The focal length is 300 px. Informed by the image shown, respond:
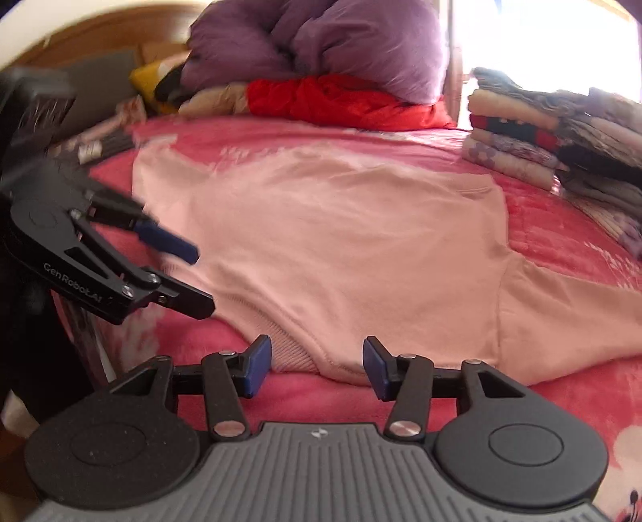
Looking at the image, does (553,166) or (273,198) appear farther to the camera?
(553,166)

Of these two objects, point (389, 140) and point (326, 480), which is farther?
point (389, 140)

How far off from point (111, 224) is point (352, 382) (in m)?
0.163

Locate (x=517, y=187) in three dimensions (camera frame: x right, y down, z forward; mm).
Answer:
(326, -135, 394)

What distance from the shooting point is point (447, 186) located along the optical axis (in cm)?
35.2

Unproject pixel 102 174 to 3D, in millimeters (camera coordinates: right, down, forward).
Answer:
(-369, -165, 395)

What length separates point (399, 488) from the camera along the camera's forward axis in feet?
0.139

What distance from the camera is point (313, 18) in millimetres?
622

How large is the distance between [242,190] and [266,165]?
0.271 ft

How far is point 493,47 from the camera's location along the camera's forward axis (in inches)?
59.31

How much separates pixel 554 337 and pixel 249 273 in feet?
0.746

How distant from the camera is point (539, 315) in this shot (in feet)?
0.583

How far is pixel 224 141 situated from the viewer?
522 millimetres

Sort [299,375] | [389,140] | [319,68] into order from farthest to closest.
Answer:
[319,68] > [389,140] > [299,375]

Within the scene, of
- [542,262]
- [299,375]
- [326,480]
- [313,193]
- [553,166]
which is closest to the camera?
[326,480]

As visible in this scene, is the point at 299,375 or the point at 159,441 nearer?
the point at 159,441

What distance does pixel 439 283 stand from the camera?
21.4 cm

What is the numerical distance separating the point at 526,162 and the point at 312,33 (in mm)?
602

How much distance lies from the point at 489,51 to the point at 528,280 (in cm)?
244.2

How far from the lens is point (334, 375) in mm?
153

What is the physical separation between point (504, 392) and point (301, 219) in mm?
238

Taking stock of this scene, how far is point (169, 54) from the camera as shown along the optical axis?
0.954 m

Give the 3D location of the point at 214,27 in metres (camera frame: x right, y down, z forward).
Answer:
(-0.305, -0.722, 0.627)
